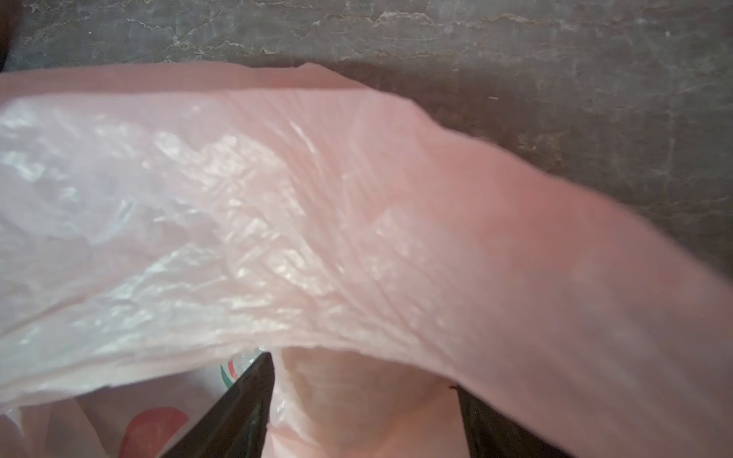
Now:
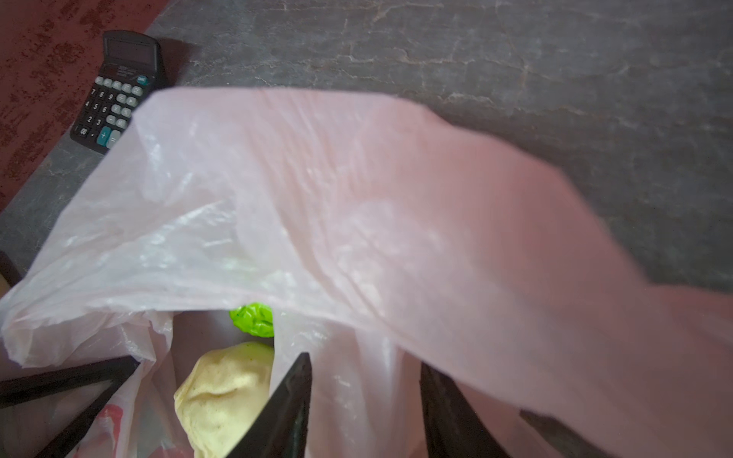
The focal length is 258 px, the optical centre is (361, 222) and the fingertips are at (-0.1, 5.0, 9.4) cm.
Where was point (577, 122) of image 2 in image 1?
[519, 29]
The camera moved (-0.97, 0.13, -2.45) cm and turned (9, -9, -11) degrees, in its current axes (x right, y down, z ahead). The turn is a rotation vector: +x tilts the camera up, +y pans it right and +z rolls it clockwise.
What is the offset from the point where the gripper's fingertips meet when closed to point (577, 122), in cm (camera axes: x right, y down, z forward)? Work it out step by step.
In image 1: (519, 29)
Lens distortion: small, but non-square pixels can throw off triangulation
Estimated depth ≈ 19.6 cm
Right of the camera ≈ 16.5 cm
Down from the camera ≈ -7.2 cm
Offset = (right, down, depth) − fingertips = (16.5, -7.2, 19.6) − (-0.1, 5.0, 9.4) = (16.6, -12.2, 10.2) cm
Between the fingers? no
